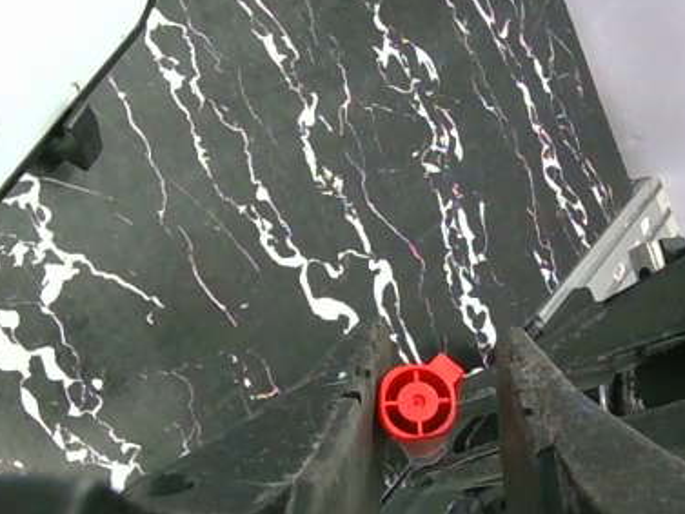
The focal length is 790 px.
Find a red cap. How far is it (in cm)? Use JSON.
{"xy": [416, 404], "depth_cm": 14.6}
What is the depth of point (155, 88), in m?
0.355
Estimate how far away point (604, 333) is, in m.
0.184
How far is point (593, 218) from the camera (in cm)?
66.8
